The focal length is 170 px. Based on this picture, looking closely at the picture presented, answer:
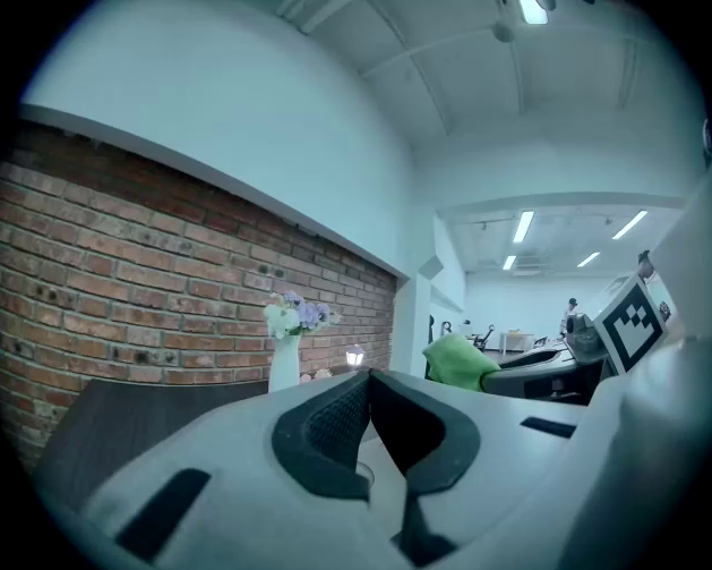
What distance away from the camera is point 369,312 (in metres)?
1.17

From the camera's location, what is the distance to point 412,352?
1.30 metres

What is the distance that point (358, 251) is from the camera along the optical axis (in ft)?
3.15

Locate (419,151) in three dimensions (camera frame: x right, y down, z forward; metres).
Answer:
(0.758, -1.627, 1.684)

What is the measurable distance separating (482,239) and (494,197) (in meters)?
2.23

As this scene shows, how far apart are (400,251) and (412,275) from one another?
272 mm

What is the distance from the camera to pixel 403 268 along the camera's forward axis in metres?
1.33

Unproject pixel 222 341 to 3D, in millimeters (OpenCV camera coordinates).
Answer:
(-461, 194, 489)

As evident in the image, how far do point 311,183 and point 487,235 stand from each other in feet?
11.39

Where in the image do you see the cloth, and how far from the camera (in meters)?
[457, 362], 0.168 meters

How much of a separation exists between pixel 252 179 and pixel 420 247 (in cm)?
131.6

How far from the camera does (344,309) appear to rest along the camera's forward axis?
0.98 metres

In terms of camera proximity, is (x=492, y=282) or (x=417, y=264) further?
(x=492, y=282)

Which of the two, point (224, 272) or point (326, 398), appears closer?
point (326, 398)

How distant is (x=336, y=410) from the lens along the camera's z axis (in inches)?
2.75

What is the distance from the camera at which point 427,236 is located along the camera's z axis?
141.2 centimetres

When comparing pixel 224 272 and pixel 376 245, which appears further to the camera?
pixel 376 245

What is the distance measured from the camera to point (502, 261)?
142.57 inches
